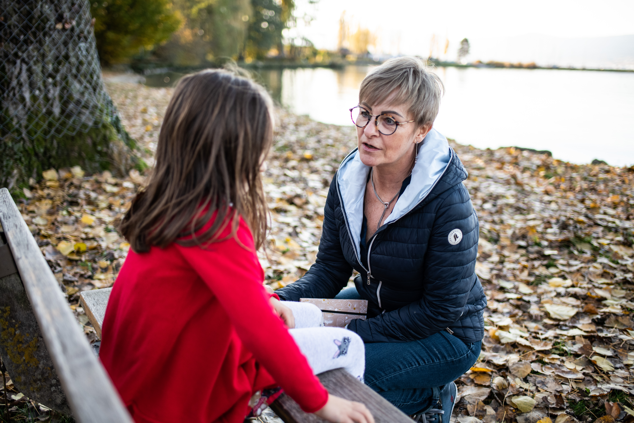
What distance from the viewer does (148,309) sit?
1104 mm

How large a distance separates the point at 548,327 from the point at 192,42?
34.9 m

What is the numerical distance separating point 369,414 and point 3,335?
1.48 meters

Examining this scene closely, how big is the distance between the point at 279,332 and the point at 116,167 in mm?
4155

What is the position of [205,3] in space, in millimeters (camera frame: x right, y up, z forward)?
(-7803, 14528, 28250)

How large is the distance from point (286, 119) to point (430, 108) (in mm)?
9096

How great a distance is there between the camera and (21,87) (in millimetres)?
3918

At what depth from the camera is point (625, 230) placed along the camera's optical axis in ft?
13.8

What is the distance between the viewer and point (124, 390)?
1.13 meters

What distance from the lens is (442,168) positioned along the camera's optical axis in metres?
1.80

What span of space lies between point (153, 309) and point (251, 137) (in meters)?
0.55

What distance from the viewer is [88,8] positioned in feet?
14.6

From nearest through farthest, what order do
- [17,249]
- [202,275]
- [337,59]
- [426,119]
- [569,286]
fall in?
1. [202,275]
2. [17,249]
3. [426,119]
4. [569,286]
5. [337,59]

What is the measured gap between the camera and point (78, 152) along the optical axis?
4.34 metres

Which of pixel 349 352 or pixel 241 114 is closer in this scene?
pixel 241 114

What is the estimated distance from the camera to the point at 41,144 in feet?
13.4

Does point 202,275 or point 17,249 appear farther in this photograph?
point 17,249

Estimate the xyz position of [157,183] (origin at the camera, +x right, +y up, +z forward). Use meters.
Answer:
(-0.47, 0.08, 1.19)

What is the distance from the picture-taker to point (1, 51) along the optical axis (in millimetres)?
3764

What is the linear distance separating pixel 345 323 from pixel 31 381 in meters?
1.39

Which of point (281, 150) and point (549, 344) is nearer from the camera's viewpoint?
point (549, 344)

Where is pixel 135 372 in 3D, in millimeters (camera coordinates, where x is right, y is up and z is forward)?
(-499, -442, 1111)

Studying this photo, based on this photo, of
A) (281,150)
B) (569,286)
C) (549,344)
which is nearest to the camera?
(549,344)
